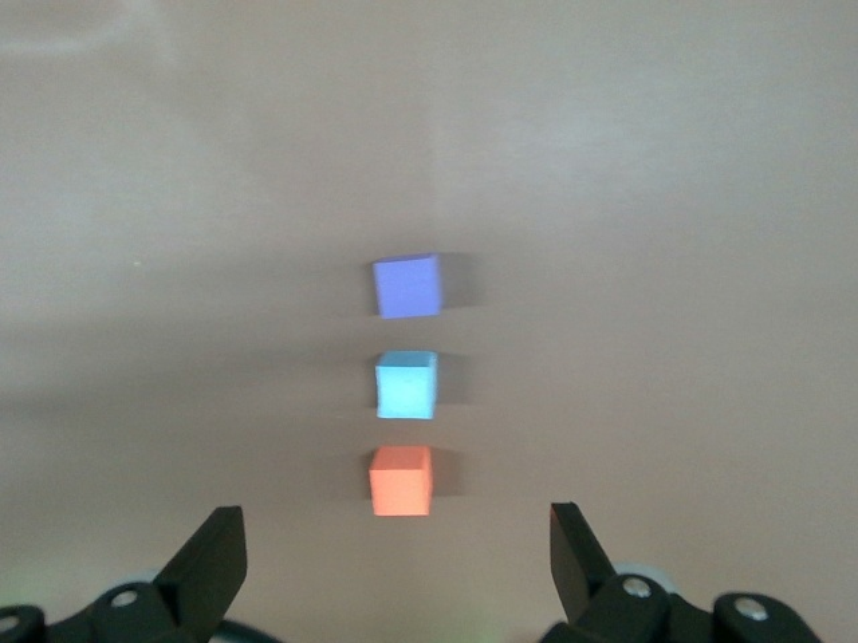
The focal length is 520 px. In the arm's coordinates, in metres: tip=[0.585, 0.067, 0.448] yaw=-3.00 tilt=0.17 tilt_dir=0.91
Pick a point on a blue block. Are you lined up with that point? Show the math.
Blue block: pixel (406, 374)
Where the gripper would land: (467, 284)
Gap right in the picture ≈ -0.062 m
Gap up in the picture ≈ -0.091 m
Picture right, in the arm's axes = (cos(yaw), sin(yaw)) = (cos(-3.00), sin(-3.00)) = (-0.990, -0.141)
Picture up, in the arm's axes = (-sin(yaw), cos(yaw)) = (0.141, -0.990)
Move = gap right × picture right + gap up × picture up = -0.062 × (-0.990, -0.141) + (-0.091) × (0.141, -0.990) = (0.049, 0.099) m
New position = tip + move = (0.585, 0.067) + (0.049, 0.099) = (0.634, 0.166) m
Length of the move = √(0.049² + 0.099²) = 0.110 m
Lined up (within 0.02 m)? 0.110 ≥ 0.02, so no
